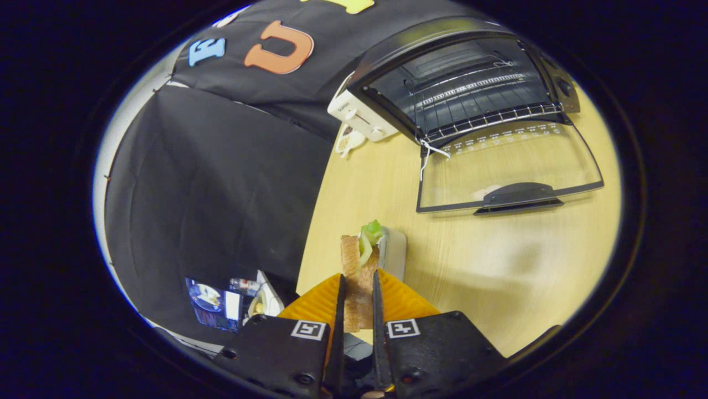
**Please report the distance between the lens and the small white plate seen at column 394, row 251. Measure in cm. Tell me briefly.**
Close to 24.4 cm.

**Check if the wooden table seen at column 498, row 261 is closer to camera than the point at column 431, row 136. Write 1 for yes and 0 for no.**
1

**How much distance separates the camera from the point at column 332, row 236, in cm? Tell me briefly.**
Roughly 46.1 cm from the viewpoint.

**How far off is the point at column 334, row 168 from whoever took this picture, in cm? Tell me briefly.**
About 57.8 cm.

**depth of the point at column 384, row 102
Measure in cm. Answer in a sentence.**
That's 20.2 cm.

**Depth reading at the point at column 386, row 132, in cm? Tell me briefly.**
37.5 cm from the camera.

